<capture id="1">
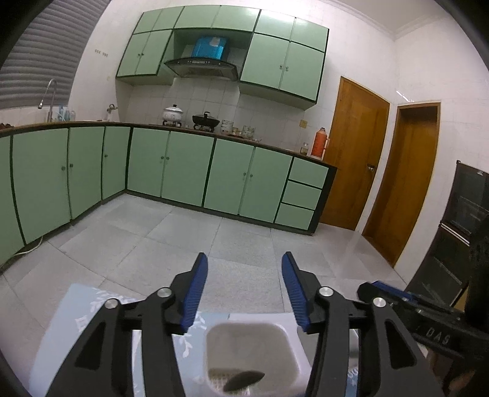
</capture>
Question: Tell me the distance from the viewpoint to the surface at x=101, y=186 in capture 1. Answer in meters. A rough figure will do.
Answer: 1.3 m.

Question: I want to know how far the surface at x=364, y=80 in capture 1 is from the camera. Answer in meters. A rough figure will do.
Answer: The camera is 1.7 m from the surface at x=364, y=80 in capture 1.

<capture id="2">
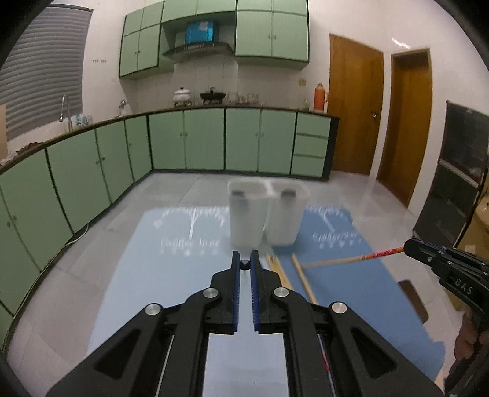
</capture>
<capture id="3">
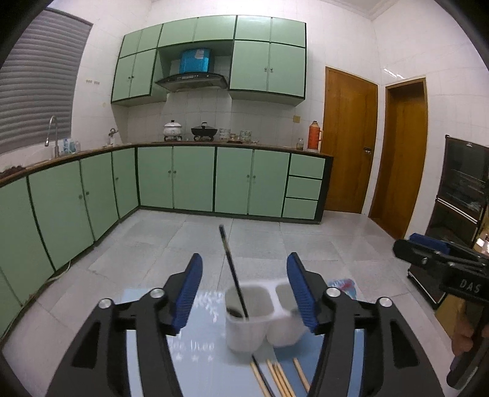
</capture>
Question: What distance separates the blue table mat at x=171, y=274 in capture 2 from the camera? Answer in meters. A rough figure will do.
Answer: The depth is 0.3 m.

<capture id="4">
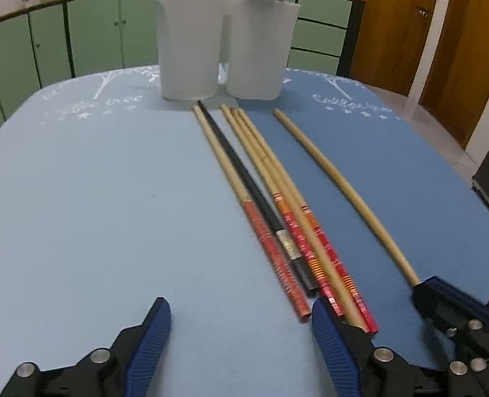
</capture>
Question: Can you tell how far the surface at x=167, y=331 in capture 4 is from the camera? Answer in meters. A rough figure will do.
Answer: I'd say 0.1 m.

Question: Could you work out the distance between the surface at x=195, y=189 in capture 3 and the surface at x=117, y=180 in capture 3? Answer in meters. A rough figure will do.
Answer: 0.8 m

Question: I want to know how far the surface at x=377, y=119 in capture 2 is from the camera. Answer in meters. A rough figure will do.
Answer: That's 2.0 m.

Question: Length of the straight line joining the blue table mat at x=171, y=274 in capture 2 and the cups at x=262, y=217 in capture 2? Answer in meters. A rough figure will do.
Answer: About 0.2 m apart.

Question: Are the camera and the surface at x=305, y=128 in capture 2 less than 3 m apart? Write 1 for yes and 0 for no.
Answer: 1

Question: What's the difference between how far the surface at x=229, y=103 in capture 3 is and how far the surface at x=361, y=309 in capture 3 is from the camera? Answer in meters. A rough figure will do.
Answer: Approximately 2.0 m.

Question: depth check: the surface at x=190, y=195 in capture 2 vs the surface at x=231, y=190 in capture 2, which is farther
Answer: The surface at x=190, y=195 in capture 2 is more distant.

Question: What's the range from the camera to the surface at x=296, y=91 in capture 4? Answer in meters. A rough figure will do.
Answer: Approximately 0.3 m.

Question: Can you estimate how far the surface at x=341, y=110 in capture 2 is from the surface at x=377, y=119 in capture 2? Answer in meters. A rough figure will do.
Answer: That's roughly 0.6 m.

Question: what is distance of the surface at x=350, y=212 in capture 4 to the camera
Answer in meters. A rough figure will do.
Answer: Somewhere near 0.2 m.

